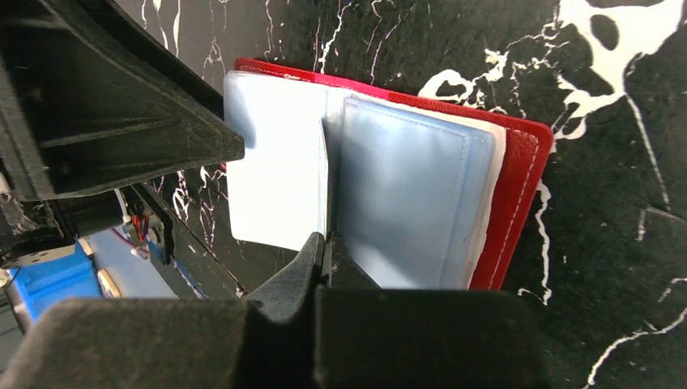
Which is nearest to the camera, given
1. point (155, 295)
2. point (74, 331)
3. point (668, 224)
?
point (74, 331)

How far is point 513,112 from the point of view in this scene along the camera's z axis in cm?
11.3

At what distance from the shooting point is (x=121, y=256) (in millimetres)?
548

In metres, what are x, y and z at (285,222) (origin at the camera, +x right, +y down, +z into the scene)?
(-0.032, 0.013, 0.190)

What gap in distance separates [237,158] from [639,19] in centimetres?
15.4

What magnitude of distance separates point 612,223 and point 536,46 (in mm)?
57

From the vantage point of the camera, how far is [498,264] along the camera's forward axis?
129 millimetres

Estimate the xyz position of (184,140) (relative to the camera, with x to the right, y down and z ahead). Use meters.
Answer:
(-0.071, -0.026, 0.156)

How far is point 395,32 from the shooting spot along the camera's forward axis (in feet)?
0.429

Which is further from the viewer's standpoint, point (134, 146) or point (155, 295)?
point (155, 295)

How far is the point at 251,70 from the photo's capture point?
0.189 metres

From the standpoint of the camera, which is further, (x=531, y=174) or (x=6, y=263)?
(x=6, y=263)

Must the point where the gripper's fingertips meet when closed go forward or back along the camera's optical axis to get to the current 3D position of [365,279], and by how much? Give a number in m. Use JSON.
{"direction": "back", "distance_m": 0.058}

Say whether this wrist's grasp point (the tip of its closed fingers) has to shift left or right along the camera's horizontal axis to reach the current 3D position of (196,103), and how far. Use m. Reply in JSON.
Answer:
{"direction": "left", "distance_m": 0.056}

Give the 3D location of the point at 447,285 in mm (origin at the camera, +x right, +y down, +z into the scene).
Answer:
(40, 34, 135)

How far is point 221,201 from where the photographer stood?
264 mm

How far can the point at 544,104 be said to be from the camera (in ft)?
0.349

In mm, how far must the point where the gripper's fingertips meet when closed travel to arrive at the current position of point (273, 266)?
106

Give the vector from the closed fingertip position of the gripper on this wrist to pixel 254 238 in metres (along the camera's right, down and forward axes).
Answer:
(-0.043, 0.006, 0.051)

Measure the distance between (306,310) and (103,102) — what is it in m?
0.122

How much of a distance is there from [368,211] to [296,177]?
0.045 meters

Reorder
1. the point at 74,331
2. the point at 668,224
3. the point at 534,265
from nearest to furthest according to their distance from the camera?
the point at 74,331, the point at 668,224, the point at 534,265

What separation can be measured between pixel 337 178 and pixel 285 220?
0.045 m

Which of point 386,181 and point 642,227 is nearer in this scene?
point 642,227

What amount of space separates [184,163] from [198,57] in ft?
0.325

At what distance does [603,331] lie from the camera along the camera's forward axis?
0.115 metres

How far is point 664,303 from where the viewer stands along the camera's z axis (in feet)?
0.334
